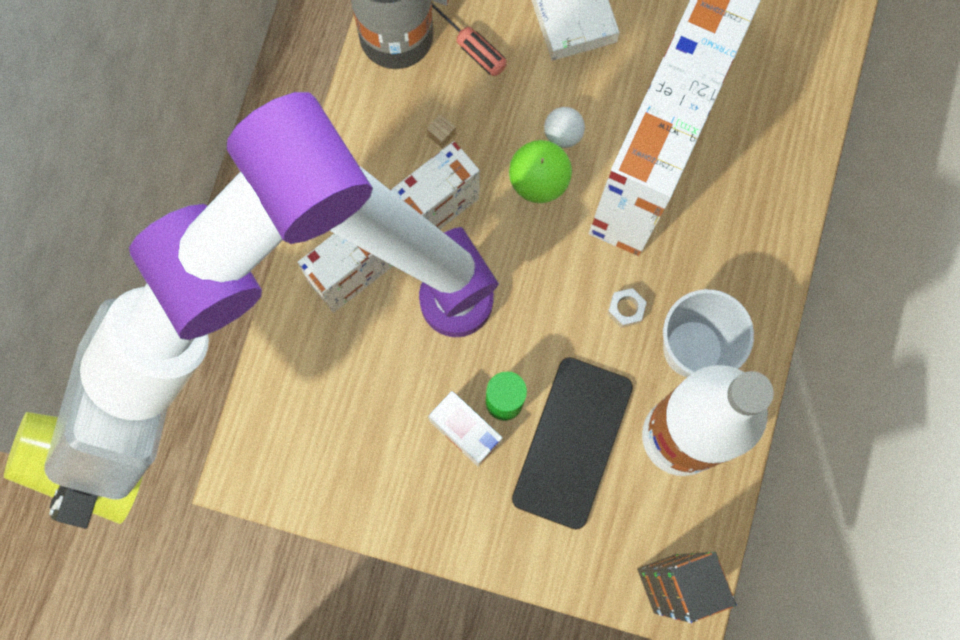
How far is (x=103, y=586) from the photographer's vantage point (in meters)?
2.00

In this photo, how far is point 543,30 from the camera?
125.4 centimetres

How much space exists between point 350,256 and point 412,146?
171mm

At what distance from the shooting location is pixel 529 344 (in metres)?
1.20

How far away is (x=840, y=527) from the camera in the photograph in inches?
59.83

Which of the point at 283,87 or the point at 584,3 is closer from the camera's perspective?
the point at 584,3

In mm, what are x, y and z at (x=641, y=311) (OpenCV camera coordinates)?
(155, -8, 1192)

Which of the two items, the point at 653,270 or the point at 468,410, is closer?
the point at 468,410

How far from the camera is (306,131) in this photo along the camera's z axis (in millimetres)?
631

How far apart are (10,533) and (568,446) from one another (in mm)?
1208

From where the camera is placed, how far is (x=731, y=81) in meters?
1.26

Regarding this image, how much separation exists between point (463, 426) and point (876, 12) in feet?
4.67

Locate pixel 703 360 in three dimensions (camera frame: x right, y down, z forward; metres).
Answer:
(0.215, 0.039, 1.196)

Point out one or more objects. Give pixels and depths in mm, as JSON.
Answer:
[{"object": "cup", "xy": [707, 332], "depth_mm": 1202}, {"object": "box", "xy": [687, 586], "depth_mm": 962}]

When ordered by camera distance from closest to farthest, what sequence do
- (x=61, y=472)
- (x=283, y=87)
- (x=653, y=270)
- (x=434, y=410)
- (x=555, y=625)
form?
(x=61, y=472) < (x=434, y=410) < (x=653, y=270) < (x=555, y=625) < (x=283, y=87)

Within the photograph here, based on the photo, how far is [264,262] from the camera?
6.898 ft

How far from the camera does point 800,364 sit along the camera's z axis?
6.564ft

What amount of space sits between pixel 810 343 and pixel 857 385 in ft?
1.15
